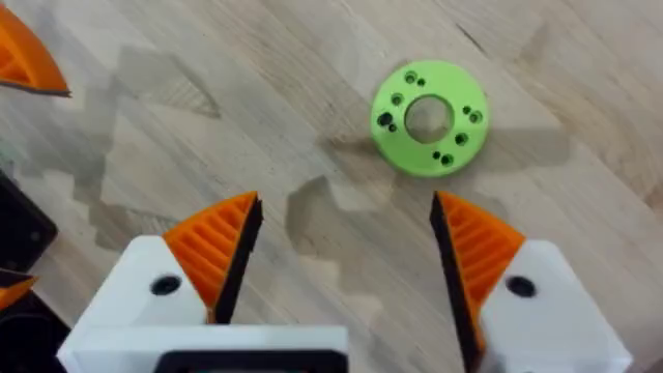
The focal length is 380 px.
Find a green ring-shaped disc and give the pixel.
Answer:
[427,116]

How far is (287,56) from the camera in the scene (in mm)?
319

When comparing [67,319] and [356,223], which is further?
[67,319]

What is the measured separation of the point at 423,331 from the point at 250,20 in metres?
0.305

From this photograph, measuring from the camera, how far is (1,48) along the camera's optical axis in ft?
0.555

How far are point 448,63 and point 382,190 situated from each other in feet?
0.367

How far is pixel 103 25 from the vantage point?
0.336 meters

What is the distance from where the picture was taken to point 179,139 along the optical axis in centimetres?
33.8

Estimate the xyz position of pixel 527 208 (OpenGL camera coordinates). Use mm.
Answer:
(156, -22, -307)

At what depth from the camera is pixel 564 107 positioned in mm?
296

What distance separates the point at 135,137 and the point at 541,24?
0.354 m

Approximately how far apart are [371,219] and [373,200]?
0.053 ft

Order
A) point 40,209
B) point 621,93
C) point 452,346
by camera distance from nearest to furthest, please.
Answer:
point 621,93
point 452,346
point 40,209

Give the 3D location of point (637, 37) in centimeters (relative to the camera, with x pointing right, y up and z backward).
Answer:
(22.8, 10.9, -28.5)

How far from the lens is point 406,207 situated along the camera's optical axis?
1.048 feet

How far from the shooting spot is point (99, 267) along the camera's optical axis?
36.1cm

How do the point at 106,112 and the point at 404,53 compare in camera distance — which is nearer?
the point at 404,53

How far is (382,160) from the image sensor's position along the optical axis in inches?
12.50
